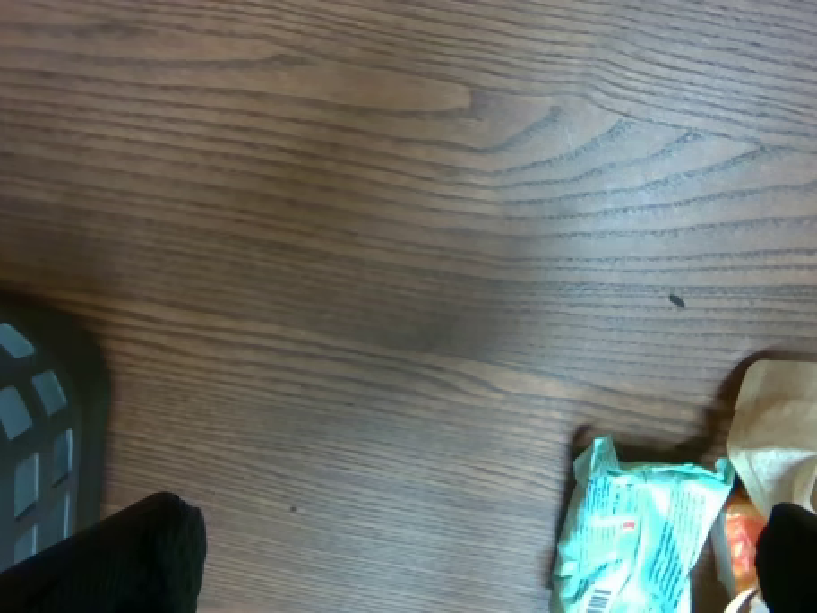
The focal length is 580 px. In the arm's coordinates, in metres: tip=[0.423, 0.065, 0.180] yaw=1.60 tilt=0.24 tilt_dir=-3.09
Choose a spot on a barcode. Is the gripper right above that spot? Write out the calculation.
Barcode: pixel (599, 603)
Going straight down, the gripper lands at: (475, 313)
Offset right in the picture ≈ 0.063 m
Offset up in the picture ≈ -0.141 m
Picture right, in the arm's axes = (cos(yaw), sin(yaw)) = (cos(1.60), sin(1.60)) = (-0.029, 1.000)
Picture up, in the arm's axes = (-sin(yaw), cos(yaw)) = (-1.000, -0.029)
Move = offset right * picture right + offset up * picture up = 0.063 * (-0.029, 1.000) + (-0.141) * (-1.000, -0.029) = (0.139, 0.067) m
Target = tip + move = (0.423, 0.065) + (0.139, 0.067) = (0.562, 0.132) m
Length of the move = sqrt(0.139^2 + 0.067^2) = 0.154 m
Lined up (within 0.02 m)? 0.154 >= 0.02, so no
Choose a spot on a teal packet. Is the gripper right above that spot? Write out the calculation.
Teal packet: pixel (645, 508)
Going straight down, the gripper lands at: (475, 313)
Offset right in the picture ≈ 0.079 m
Offset up in the picture ≈ -0.084 m
Picture right, in the arm's axes = (cos(yaw), sin(yaw)) = (cos(1.60), sin(1.60)) = (-0.029, 1.000)
Picture up, in the arm's axes = (-sin(yaw), cos(yaw)) = (-1.000, -0.029)
Move = offset right * picture right + offset up * picture up = 0.079 * (-0.029, 1.000) + (-0.084) * (-1.000, -0.029) = (0.082, 0.081) m
Target = tip + move = (0.423, 0.065) + (0.082, 0.081) = (0.505, 0.146) m
Length of the move = sqrt(0.082^2 + 0.081^2) = 0.115 m
Lined up (within 0.02 m)? 0.115 >= 0.02, so no
